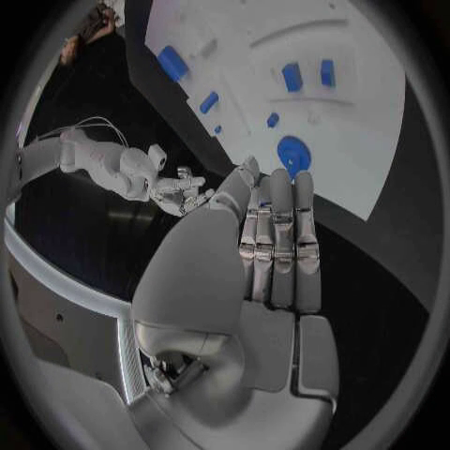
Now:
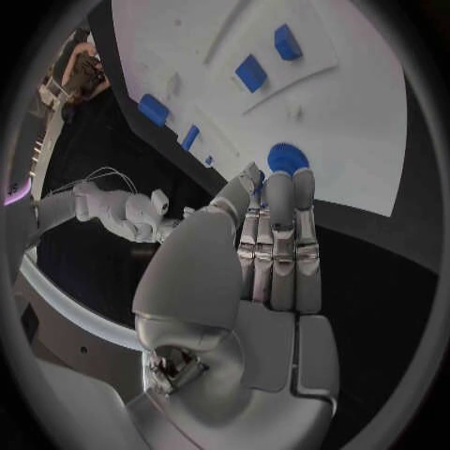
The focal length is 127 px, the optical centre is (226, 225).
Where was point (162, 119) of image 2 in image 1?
[178, 76]
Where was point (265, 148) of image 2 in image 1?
[277, 136]
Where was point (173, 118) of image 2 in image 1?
[190, 79]
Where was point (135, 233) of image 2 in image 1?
[128, 188]
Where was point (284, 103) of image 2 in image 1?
[307, 108]
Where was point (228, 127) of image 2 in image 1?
[249, 105]
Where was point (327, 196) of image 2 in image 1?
[319, 191]
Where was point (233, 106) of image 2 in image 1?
[262, 91]
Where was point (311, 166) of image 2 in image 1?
[313, 164]
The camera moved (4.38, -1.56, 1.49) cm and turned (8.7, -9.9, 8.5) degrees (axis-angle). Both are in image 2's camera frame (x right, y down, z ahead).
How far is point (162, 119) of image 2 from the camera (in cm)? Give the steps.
Match in image 1: (178, 76)
Lens distortion: too large to triangulate
Estimated depth ~ 20.2 cm
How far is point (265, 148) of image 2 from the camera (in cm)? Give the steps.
Match in image 1: (277, 136)
Lens distortion: too large to triangulate
Estimated depth ~ 17.0 cm
